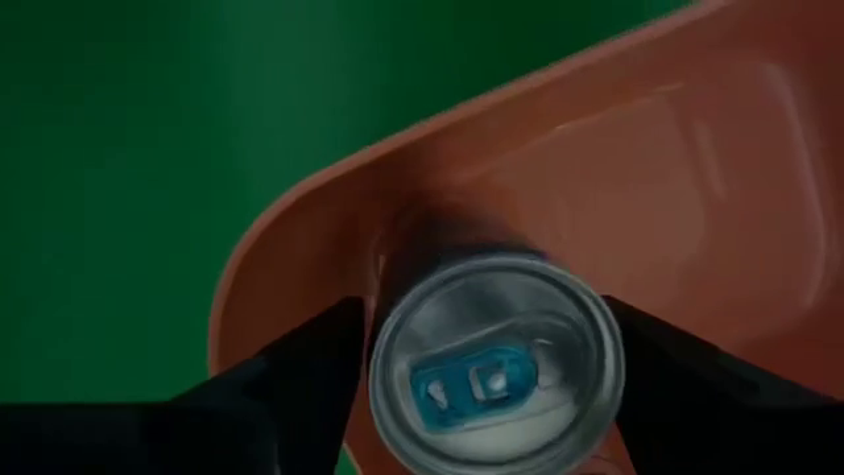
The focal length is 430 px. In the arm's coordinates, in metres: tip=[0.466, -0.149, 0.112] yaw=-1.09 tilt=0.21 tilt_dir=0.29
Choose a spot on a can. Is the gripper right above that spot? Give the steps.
Can: at (496, 355)
Spot straight below the gripper: (468, 312)
Offset right in the image ~ 0.003 m
Offset up in the image ~ -0.003 m
Image right, in the arm's axes = (cos(yaw), sin(yaw)) = (cos(-1.09), sin(-1.09)) = (0.462, -0.887)
Image up, in the arm's axes = (-sin(yaw), cos(yaw)) = (0.887, 0.462)
Move = offset right * image right + offset up * image up = 0.003 * (0.462, -0.887) + (-0.003) * (0.887, 0.462) = (-0.001, -0.004) m
Goal = tip + move = (0.466, -0.149) + (-0.001, -0.004) = (0.465, -0.153) m
Distance to move = sqrt((-0.001)**2 + (-0.004)**2) = 0.004 m
Lined up (within 0.02 m)? 0.004 < 0.02, so yes
